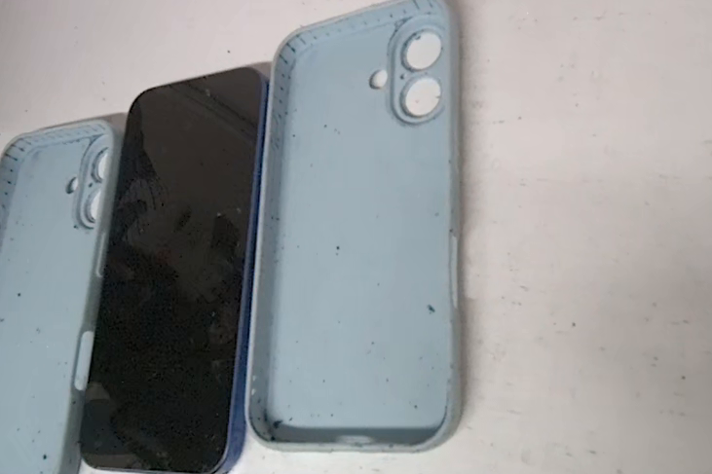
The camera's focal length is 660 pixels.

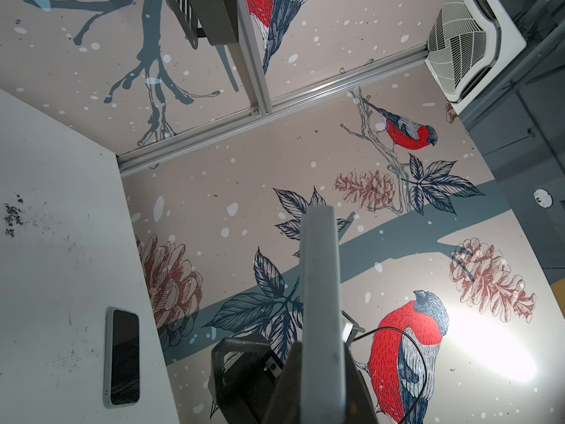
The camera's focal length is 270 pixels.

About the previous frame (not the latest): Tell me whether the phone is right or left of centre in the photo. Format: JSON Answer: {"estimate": "left"}
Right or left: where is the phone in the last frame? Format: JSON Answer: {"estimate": "left"}
